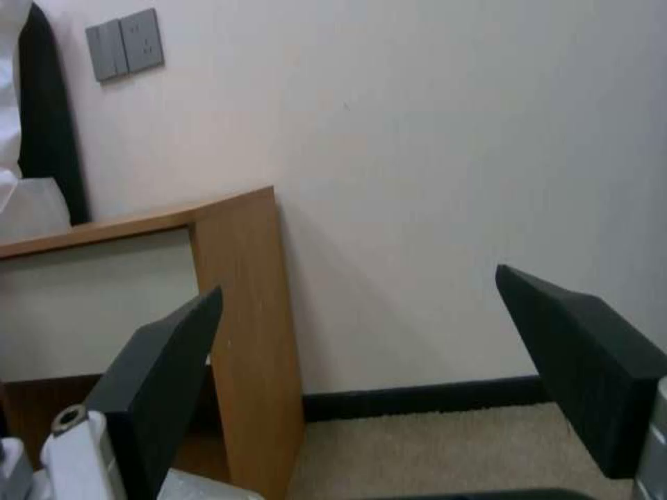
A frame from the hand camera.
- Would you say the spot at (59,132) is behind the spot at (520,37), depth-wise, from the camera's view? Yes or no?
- Yes.
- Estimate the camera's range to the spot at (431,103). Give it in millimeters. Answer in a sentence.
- The distance between the lens and the spot at (431,103) is 694 mm.
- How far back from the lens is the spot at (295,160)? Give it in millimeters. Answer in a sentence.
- The estimated depth of the spot at (295,160) from the camera is 753 mm.
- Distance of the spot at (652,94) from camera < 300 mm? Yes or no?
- No.
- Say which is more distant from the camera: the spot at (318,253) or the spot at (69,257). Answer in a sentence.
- Of the spot at (318,253) and the spot at (69,257), the more remote from the camera is the spot at (318,253).
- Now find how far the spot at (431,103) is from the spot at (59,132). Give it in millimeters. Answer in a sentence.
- The 3D distance between the spot at (59,132) and the spot at (431,103) comes to 843 mm.
